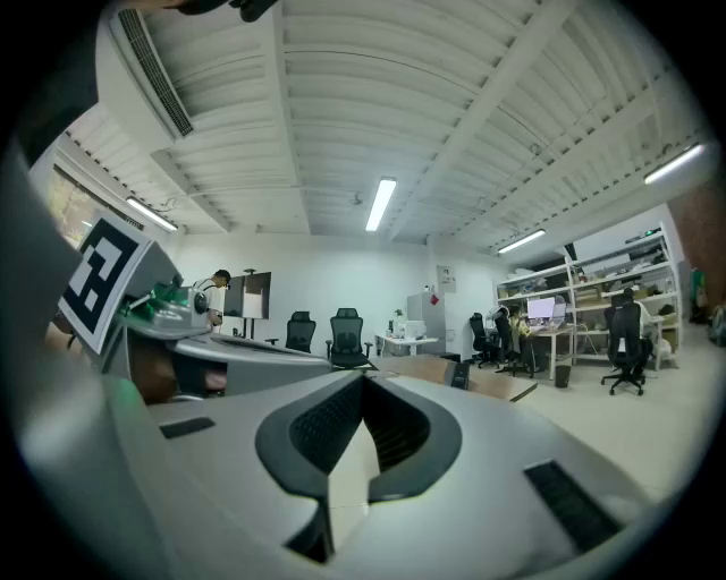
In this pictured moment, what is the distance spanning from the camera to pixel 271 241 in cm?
299.6

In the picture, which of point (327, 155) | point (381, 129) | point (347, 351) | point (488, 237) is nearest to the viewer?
point (381, 129)

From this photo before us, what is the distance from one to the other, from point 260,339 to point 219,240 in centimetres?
218.1

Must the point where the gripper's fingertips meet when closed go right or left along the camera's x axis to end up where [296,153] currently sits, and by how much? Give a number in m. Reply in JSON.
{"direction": "left", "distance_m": 0.736}

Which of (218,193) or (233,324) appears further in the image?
(233,324)

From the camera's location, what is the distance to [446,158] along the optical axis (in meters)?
1.445

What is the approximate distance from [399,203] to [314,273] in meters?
1.886

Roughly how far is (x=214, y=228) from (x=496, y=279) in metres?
6.516

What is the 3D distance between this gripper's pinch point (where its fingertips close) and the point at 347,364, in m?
2.056

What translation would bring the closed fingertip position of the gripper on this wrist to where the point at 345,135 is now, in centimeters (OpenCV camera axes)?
(-17.8, -156.2, 126.5)

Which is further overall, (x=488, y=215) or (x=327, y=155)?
(x=488, y=215)

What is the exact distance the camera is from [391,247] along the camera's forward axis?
338.3cm

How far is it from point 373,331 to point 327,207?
2.281 m

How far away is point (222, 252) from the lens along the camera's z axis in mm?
2771

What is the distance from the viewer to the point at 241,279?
236.5cm

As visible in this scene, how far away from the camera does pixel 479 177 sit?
1.766 meters

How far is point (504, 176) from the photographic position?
1.630 m

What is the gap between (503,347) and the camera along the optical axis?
82.71 inches

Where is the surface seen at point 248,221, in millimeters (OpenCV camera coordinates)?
(-2245, -1259, 2846)

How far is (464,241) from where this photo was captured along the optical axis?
3646 millimetres

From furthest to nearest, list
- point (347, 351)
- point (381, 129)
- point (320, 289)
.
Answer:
point (320, 289)
point (347, 351)
point (381, 129)

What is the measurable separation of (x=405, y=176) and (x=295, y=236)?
7.342ft

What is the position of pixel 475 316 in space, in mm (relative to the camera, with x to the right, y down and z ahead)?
(2309, 640, 3116)

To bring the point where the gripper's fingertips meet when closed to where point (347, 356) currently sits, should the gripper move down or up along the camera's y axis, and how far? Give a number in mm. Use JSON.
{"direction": "down", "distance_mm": 911}

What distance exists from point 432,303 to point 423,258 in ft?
3.680

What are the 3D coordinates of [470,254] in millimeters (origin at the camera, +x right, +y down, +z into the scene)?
(2513, -744, 3613)

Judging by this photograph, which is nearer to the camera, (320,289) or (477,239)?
(320,289)
